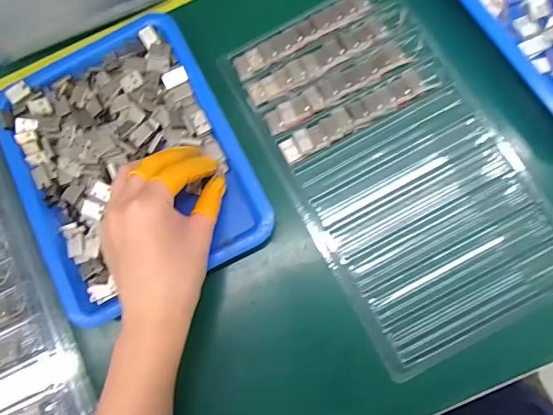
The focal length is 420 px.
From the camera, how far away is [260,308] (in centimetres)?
33.2

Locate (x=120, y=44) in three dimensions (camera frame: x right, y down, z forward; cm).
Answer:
(-13.4, -14.0, 35.1)

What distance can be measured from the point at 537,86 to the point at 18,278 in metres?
0.421

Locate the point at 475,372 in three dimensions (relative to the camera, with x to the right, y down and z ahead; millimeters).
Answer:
(143, 119, 310)

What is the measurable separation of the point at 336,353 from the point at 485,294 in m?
0.120

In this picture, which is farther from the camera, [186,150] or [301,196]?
[301,196]

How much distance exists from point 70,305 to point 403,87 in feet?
1.018

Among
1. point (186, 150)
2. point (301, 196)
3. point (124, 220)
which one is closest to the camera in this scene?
point (124, 220)

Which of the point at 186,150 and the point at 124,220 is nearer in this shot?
the point at 124,220

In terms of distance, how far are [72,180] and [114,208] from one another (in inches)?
3.57

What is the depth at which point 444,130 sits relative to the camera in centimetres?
34.0

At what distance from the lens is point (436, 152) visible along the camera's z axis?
1.112ft

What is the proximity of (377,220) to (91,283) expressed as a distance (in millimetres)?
232

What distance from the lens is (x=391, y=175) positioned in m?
0.338

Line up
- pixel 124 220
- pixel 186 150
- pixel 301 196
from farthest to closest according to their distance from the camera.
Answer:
pixel 301 196 → pixel 186 150 → pixel 124 220

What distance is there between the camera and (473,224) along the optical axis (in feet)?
1.084

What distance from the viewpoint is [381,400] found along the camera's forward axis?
0.310 meters

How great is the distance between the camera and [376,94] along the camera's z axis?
0.342 meters

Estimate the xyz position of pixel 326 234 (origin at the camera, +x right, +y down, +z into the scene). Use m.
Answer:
(0.039, 0.021, 0.331)

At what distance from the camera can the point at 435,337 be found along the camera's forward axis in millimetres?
315

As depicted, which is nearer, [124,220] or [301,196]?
[124,220]

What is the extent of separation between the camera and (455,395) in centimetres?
30.7

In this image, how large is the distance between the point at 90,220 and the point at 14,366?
12.4 centimetres
